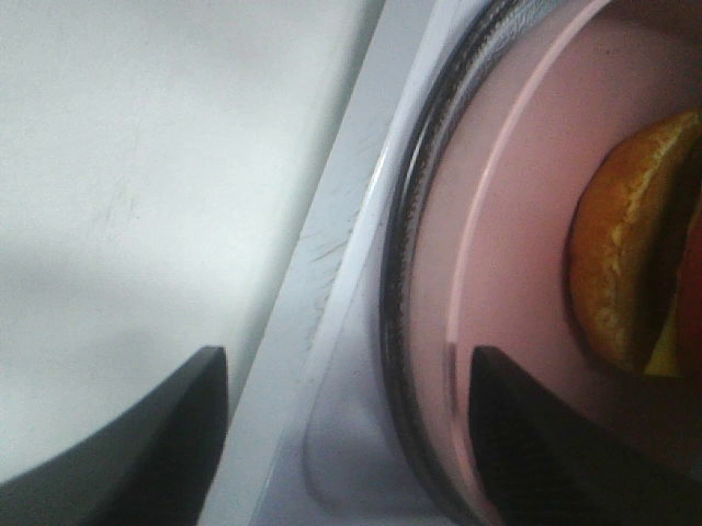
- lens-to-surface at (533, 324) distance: 7.9 inches
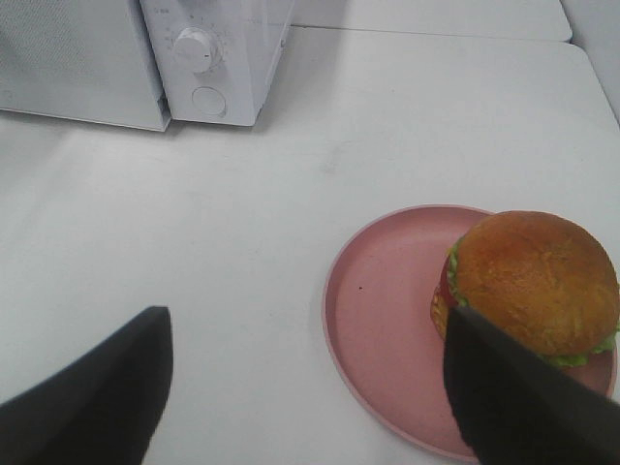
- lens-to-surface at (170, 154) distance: 20.4 inches
